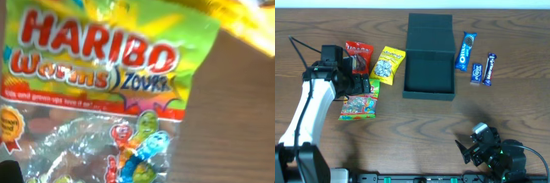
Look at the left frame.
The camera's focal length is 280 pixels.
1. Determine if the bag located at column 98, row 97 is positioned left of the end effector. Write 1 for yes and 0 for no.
1
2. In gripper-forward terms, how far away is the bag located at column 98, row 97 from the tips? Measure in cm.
9.5
